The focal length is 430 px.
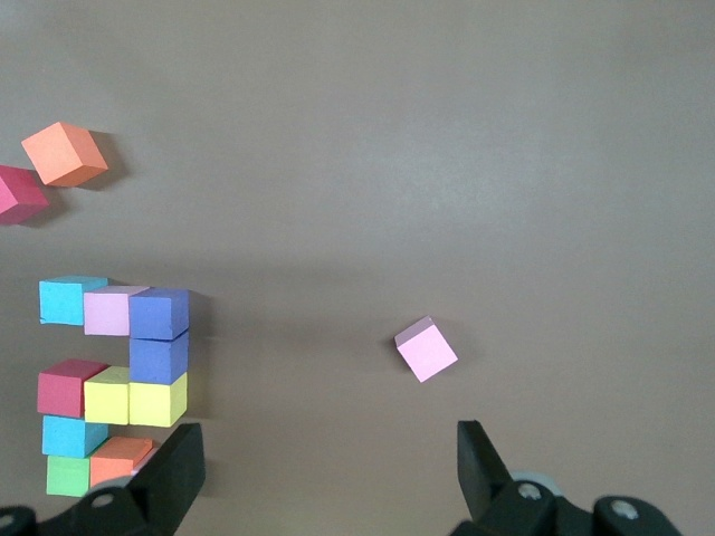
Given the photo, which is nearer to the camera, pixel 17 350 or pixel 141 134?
pixel 141 134

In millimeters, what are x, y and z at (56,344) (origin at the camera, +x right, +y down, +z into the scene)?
(-465, 114, 656)

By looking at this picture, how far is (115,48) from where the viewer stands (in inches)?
23.64

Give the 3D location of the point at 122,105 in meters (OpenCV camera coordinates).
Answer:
(-0.338, -0.234, 0.610)

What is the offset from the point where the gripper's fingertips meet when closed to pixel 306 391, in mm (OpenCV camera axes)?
(-70, 124, 491)

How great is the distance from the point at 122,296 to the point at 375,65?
1.536 feet

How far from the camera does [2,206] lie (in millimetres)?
569

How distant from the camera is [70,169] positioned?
0.56 meters

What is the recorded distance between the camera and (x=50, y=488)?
62.0 centimetres

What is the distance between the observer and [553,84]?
59.2 cm

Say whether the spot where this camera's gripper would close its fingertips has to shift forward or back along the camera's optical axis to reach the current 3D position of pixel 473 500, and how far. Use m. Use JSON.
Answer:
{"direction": "back", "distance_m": 0.035}

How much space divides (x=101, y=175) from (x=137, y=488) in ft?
2.07

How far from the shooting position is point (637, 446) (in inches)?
25.65

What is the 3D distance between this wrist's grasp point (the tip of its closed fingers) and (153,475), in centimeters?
6.5

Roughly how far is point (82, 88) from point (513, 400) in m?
0.77

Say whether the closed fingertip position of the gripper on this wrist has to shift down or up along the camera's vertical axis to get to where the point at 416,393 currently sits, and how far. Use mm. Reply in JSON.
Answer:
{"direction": "down", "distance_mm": 127}

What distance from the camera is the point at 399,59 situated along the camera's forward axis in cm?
59.4

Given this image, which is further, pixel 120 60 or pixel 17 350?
pixel 17 350

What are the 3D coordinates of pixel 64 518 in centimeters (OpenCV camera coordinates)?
(-7.2, 6.1, 10.4)

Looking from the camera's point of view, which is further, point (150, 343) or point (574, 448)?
point (574, 448)

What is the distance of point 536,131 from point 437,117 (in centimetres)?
14.0

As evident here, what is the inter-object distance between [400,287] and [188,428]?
504 mm

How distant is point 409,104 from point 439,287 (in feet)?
0.86

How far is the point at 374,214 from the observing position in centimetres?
62.0

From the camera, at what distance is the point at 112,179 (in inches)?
24.51
